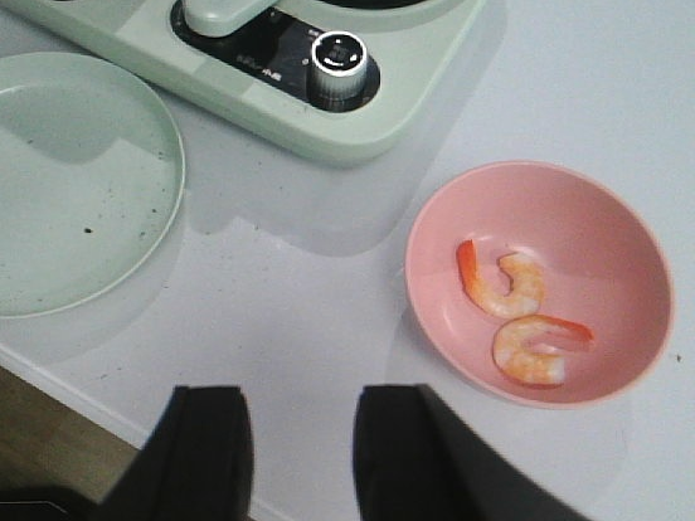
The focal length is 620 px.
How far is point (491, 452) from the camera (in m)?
0.088
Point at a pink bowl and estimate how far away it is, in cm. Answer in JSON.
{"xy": [607, 278], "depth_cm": 34.7}
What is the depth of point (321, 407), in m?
0.345
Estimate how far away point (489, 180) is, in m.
0.343
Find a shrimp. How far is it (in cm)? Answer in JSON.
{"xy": [528, 366], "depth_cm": 33.7}
